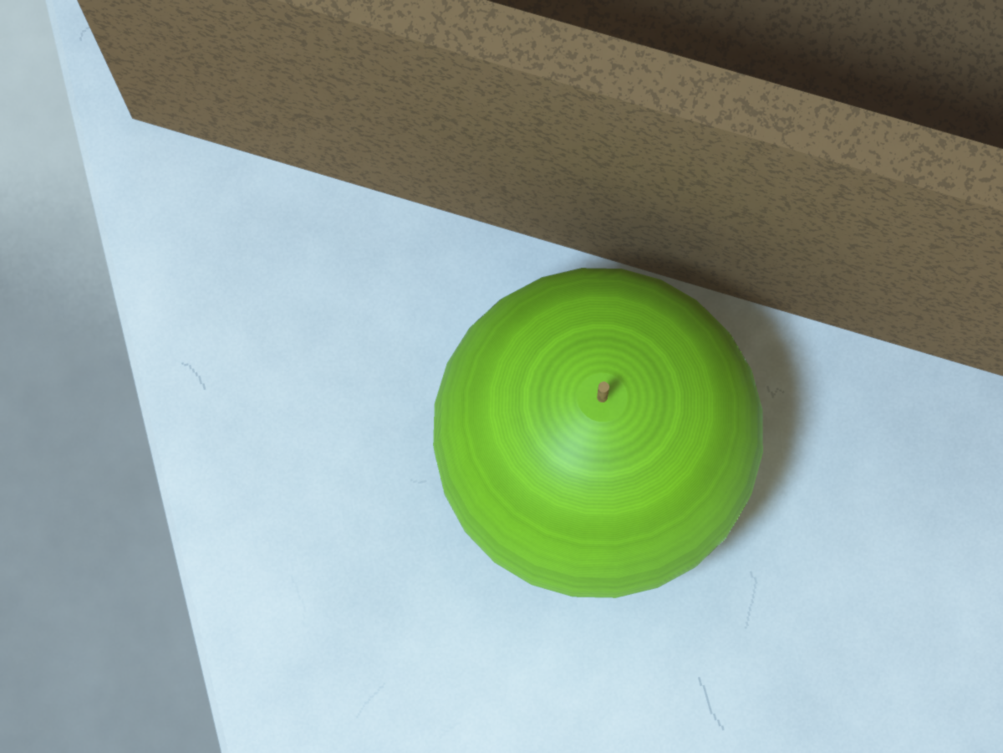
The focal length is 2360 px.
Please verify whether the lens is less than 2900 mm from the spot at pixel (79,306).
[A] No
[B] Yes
B
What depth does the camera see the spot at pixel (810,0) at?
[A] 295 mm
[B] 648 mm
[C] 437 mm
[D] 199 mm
B
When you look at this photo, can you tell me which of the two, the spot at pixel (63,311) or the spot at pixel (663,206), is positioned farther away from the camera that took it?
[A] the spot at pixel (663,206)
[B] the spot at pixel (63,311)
B
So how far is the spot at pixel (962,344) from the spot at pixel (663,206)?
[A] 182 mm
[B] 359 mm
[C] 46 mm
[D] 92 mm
D
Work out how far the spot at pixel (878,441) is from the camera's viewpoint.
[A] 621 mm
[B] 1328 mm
A
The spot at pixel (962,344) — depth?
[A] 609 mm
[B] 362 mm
A
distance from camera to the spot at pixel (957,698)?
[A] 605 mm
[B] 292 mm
A
